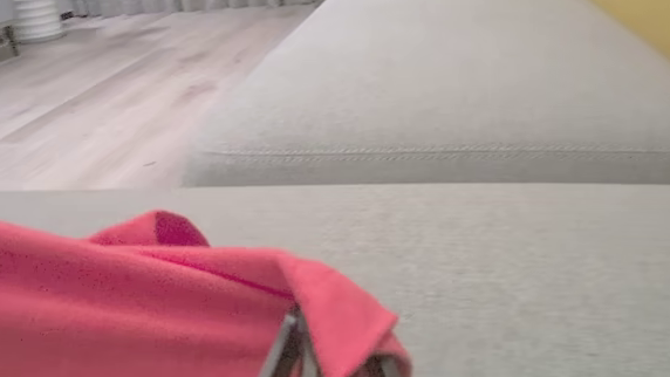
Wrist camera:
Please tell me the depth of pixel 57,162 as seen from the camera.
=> Around 1.528 meters.
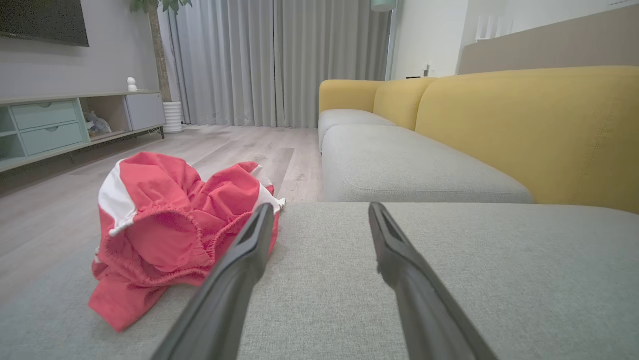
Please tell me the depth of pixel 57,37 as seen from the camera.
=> Around 1.626 meters.
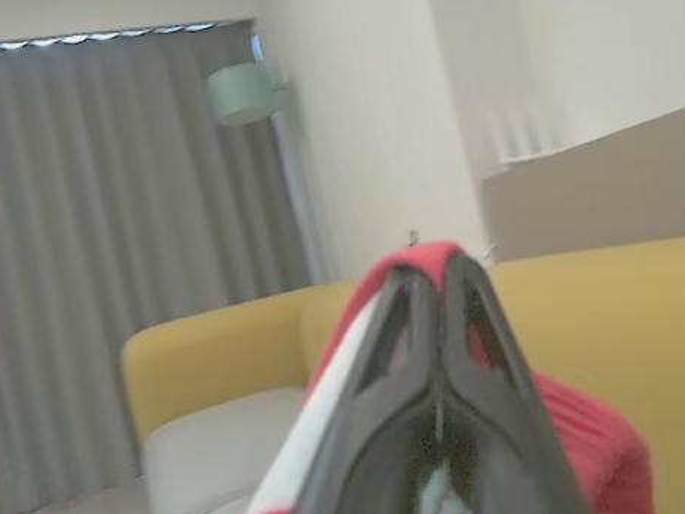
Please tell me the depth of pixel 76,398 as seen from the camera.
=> Around 3.363 meters.
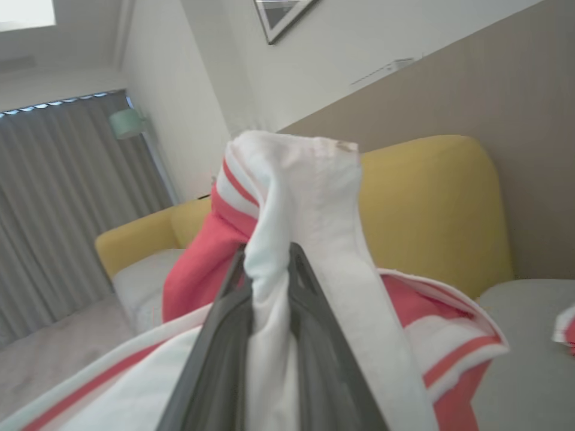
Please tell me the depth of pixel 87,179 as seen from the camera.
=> Around 2.910 meters.
